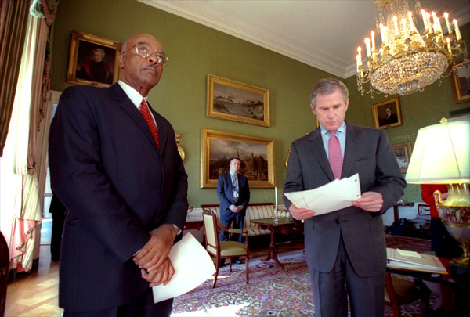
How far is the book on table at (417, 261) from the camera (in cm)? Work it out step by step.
Edge pixels: (386, 261), (446, 269)
Real span ≈ 35.1 cm
Apparent span = √((446 − 386)² + (269 − 261)²) = 61 px
Focal length ≈ 240 px
Depth = focal length × real span ÷ apparent span = 240 × 35.1 ÷ 61 = 138.1 cm
